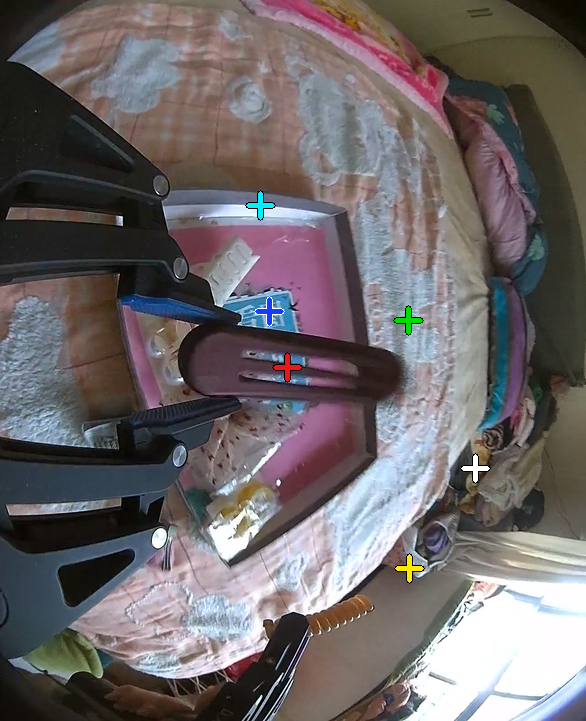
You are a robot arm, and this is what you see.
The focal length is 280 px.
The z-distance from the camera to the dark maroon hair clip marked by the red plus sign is 118 mm.
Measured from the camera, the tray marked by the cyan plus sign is 212 mm away.
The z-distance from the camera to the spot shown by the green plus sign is 424 mm.
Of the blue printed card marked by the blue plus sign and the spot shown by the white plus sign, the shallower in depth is the blue printed card marked by the blue plus sign.
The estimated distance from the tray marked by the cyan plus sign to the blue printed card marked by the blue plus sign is 97 mm.
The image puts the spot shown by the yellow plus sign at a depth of 1057 mm.
